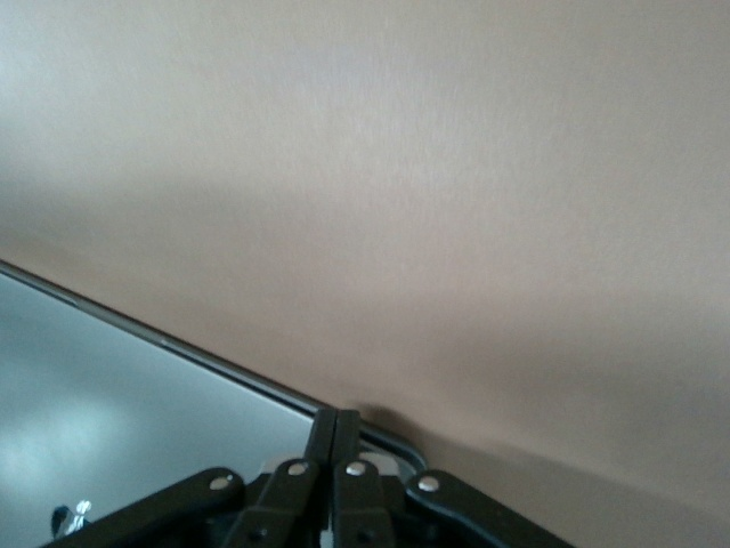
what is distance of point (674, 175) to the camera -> The depth is 5.5 inches.
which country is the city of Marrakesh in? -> Marrakesh is in Morocco.
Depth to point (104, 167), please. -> Point (104, 167) sits about 8.1 inches away.
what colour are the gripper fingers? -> black
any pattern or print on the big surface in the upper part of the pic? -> no print, just faint fine grain and soft shadows
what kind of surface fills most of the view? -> a plain, smooth, slightly shiny surface
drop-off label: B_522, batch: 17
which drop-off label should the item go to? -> It should go to B_522.
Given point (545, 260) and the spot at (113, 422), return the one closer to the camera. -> Point (545, 260) is nearer.
